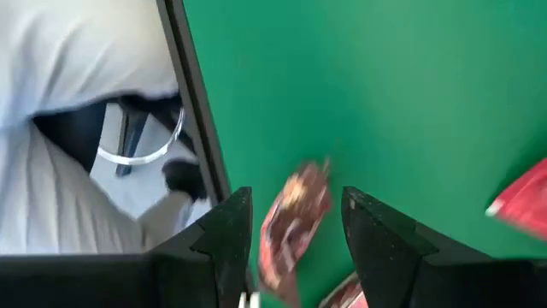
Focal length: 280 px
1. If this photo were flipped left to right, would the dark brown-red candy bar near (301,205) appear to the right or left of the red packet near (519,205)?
right
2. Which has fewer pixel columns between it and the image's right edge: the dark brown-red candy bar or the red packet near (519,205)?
the red packet
